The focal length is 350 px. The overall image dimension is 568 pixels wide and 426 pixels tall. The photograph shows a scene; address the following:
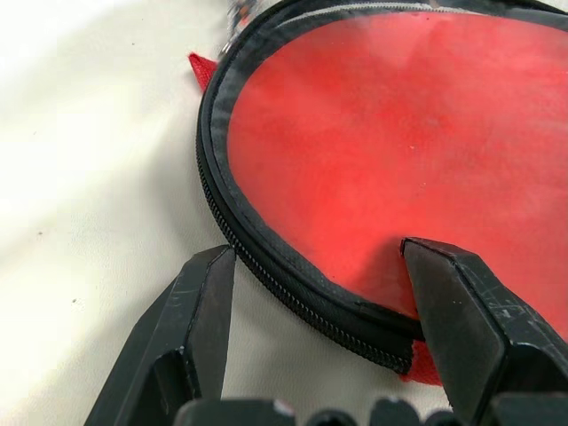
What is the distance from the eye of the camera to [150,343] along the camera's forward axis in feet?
0.20

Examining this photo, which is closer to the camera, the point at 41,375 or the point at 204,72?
the point at 41,375

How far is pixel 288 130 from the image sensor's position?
0.13 metres

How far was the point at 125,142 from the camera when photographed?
140mm

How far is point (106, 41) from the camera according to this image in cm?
17.3

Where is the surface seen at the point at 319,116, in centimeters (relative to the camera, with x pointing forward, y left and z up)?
(13.6, -1.4, 3.8)

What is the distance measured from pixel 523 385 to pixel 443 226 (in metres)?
0.06

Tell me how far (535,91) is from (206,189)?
0.483 ft

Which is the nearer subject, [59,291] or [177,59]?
[59,291]

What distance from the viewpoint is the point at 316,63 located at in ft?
0.51

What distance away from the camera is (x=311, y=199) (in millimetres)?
114

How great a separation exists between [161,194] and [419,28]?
0.487ft

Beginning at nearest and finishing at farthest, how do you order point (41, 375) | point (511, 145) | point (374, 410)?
point (374, 410)
point (41, 375)
point (511, 145)

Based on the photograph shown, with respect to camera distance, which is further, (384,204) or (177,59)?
(177,59)

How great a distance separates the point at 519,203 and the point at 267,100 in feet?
0.32

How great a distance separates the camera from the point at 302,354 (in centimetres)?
10.1

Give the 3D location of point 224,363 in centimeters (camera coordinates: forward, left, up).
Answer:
(8.2, 1.4, -3.5)

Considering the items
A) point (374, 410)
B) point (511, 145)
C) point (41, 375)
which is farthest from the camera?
point (511, 145)

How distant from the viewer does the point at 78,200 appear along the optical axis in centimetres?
12.4

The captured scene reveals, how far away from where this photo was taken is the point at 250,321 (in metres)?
0.10

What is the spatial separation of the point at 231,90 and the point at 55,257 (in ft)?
0.28

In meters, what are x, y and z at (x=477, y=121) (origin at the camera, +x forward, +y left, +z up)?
(0.141, -0.079, 0.038)

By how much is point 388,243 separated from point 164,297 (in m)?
0.07
